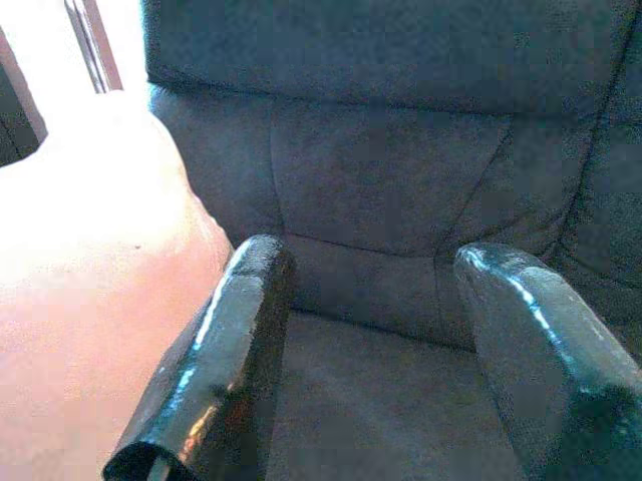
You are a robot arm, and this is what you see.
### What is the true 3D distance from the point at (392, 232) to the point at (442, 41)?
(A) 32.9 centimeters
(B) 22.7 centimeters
(B) 22.7 centimeters

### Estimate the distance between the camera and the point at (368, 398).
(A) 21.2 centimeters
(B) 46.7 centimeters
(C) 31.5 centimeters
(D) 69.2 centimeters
(B) 46.7 centimeters

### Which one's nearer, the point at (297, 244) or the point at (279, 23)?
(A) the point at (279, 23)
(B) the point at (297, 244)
(A) the point at (279, 23)

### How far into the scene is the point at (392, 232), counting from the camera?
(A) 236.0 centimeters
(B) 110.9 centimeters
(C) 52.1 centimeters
(C) 52.1 centimeters

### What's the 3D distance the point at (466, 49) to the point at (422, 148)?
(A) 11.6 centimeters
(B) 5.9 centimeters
(A) 11.6 centimeters

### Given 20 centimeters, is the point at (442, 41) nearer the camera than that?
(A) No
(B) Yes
(A) No

